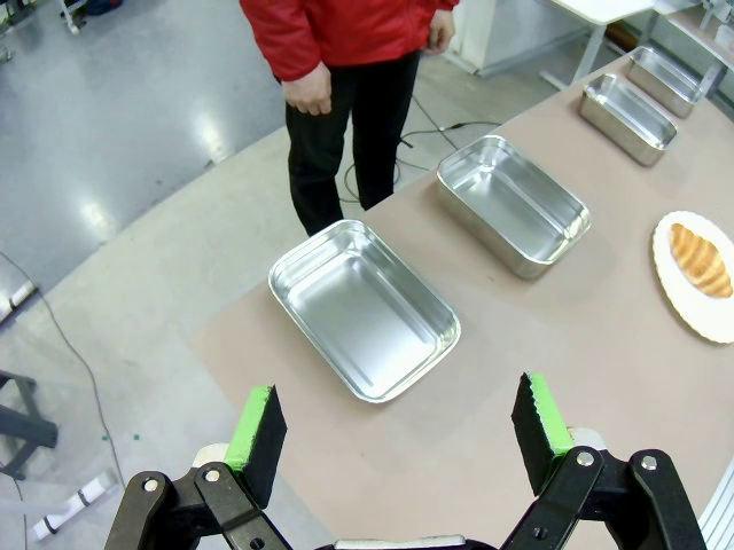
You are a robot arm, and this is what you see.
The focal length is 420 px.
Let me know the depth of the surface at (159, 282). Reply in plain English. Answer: Judging by eye, the surface at (159, 282) is 1.48 m from the camera.
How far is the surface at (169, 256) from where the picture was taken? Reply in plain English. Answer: Relative to the camera, the surface at (169, 256) sits at a depth of 1.54 m.
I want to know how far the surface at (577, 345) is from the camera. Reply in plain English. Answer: The distance between the lens and the surface at (577, 345) is 0.45 m.
